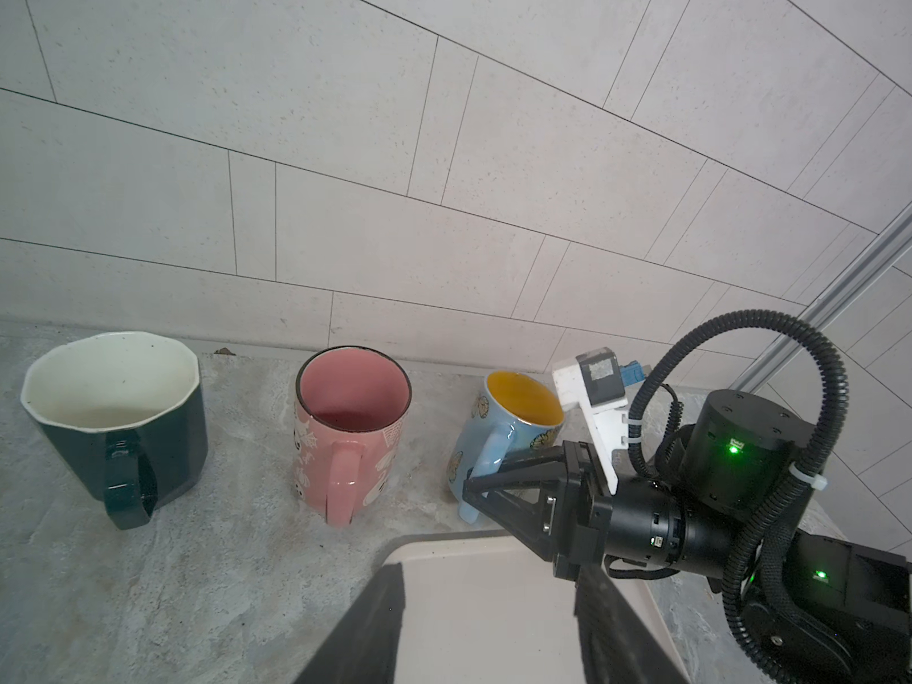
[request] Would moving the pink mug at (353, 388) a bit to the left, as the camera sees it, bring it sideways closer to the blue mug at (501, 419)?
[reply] no
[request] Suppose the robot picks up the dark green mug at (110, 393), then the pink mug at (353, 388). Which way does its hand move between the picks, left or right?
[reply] right
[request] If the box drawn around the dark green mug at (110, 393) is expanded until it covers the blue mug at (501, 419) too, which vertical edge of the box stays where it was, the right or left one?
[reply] left
